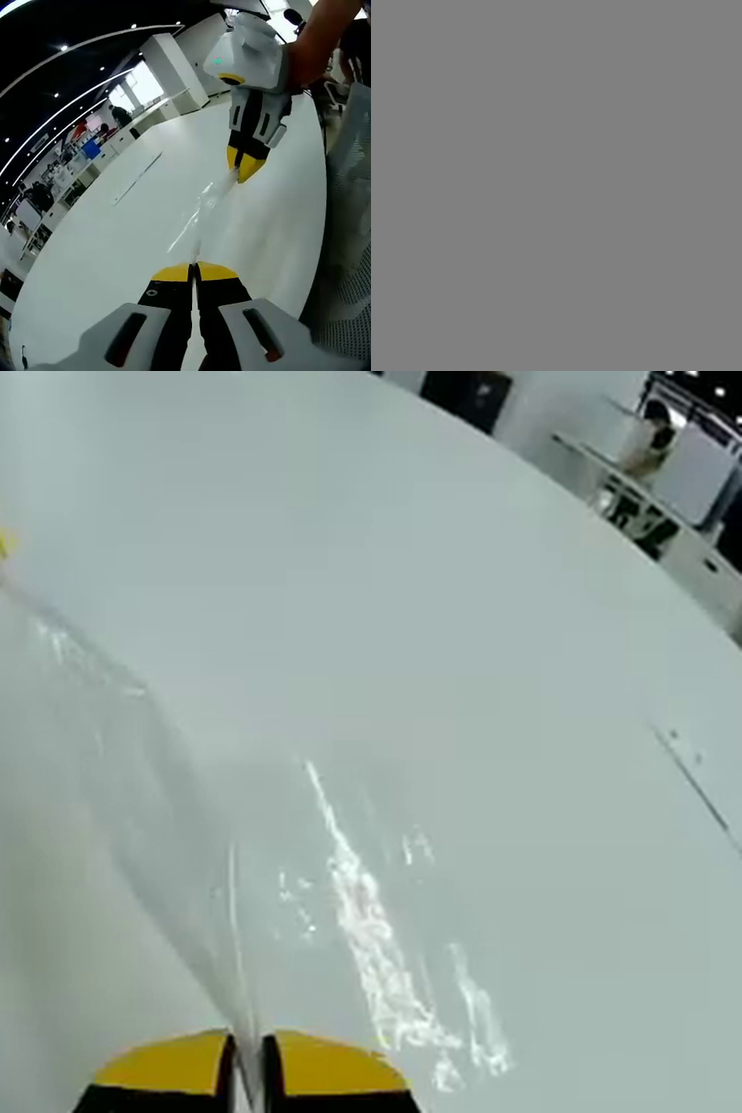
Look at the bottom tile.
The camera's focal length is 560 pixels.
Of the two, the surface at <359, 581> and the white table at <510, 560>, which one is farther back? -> the white table at <510, 560>
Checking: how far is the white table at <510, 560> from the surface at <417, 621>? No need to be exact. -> Roughly 0.24 m in a straight line.
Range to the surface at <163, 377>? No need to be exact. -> The surface at <163, 377> sits about 0.71 m away.
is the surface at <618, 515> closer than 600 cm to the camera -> Yes.
